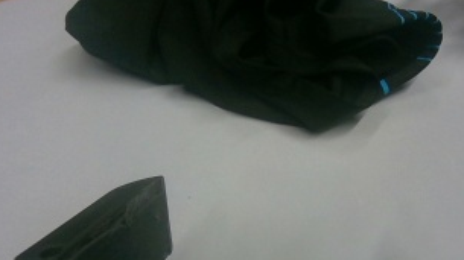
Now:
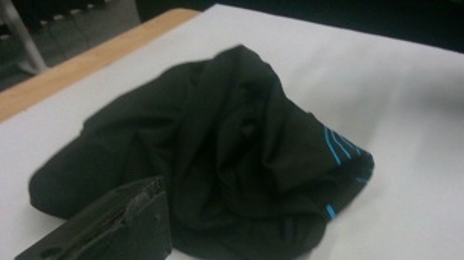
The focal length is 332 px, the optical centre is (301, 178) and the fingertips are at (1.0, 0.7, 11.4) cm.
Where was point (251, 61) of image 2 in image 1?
out of view
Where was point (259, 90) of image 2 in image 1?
out of view
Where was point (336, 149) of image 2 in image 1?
[401, 11]
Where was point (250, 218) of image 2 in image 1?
[294, 73]
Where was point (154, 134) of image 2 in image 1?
out of view
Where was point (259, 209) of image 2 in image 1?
[305, 65]
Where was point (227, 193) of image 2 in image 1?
[272, 41]
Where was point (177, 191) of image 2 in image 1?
[216, 30]
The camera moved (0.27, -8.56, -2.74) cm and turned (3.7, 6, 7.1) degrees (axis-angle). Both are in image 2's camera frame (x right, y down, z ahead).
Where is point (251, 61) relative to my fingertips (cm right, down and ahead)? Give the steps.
Same point in image 1: out of view, so can't triangulate
Estimated depth ≈ 29.1 cm
Right of the camera = (x − centre x) × depth / focal length = (251 − 301) × 29.1 / 332 = -4.4 cm
Down from the camera = (y − centre y) × depth / focal length = (61 − 178) × 29.1 / 332 = -10.3 cm
From the fingertips = (right, down, depth) − fingertips = (-4.4, -10.3, 29.1) − (1.0, 0.7, 11.4) = (-5.4, -11.0, 17.7) cm
If I closed now, would that point be between the fingertips? no
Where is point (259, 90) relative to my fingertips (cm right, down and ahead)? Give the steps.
Same point in image 1: out of view, so can't triangulate
Estimated depth ≈ 27.8 cm
Right of the camera = (x − centre x) × depth / focal length = (259 − 301) × 27.8 / 332 = -3.5 cm
Down from the camera = (y − centre y) × depth / focal length = (90 − 178) × 27.8 / 332 = -7.4 cm
From the fingertips = (right, down, depth) − fingertips = (-3.5, -7.4, 27.8) − (1.0, 0.7, 11.4) = (-4.5, -8.1, 16.4) cm
If I closed now, would that point be between the fingertips? no
